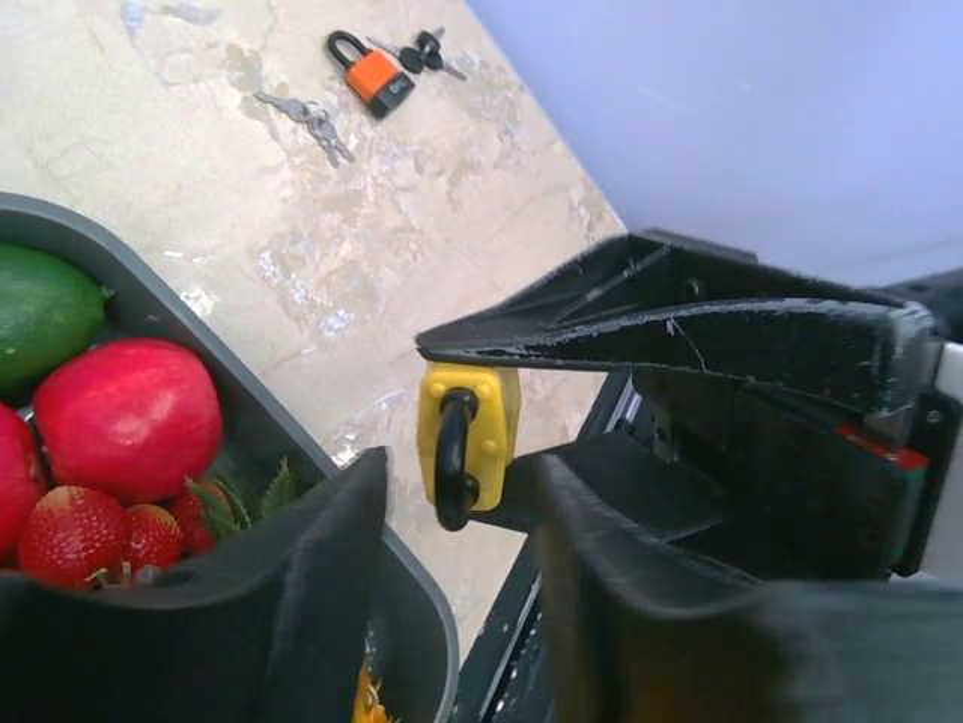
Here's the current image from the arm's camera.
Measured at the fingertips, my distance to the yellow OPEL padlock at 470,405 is 0.7 inches.
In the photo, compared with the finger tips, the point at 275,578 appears lower.
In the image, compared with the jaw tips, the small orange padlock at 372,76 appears higher.
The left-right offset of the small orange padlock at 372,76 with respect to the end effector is 3.3 inches left.
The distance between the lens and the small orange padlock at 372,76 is 18.2 inches.
